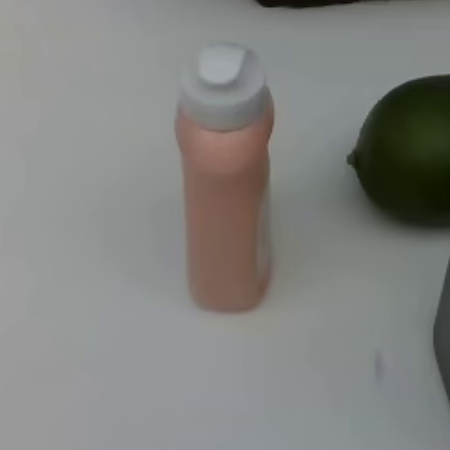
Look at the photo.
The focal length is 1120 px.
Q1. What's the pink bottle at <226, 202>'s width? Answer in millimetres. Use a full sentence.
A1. The real-world width of the pink bottle at <226, 202> is close to 30 mm.

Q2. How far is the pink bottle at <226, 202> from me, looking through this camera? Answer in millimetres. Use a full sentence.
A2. As far as I can tell, the pink bottle at <226, 202> is 381 mm from the camera.

